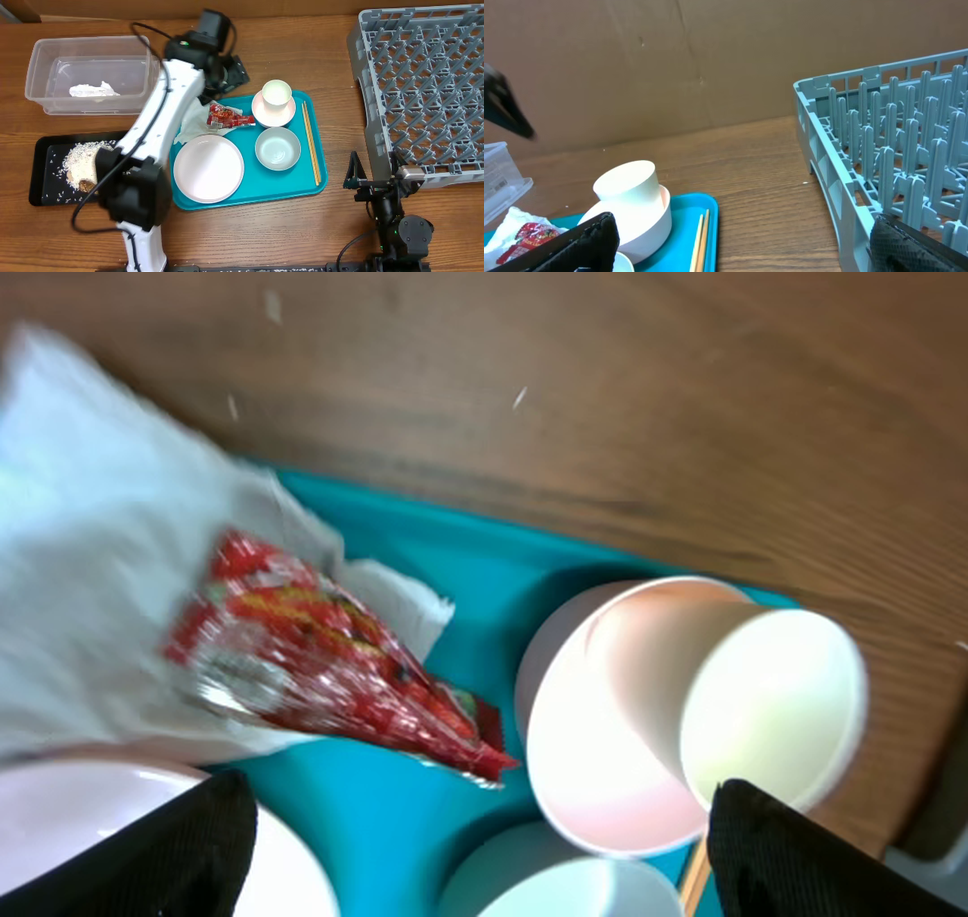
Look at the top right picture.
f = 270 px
Q1. lateral/vertical alignment correction for the chopsticks at (699, 246)
Measure in centimetres. Answer in JSON. Count right and down as positive.
A1. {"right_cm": -5.2, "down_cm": 17.7}

Q2. teleop check: sideways distance from claw to the grey dish rack at (909, 148) in centimetres? Answer in JSON. Positive means right.
A2. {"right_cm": 20.6}

Q3. How far must I push the gripper forward so the fingertips line up with the grey dish rack at (909, 148) in centimetres? Answer in JSON.
A3. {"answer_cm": 21.9}

Q4. Distance from the jaw tips to the chopsticks at (699, 246) along the approach axis in centimetres? Answer in JSON.
A4. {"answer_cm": 14.9}

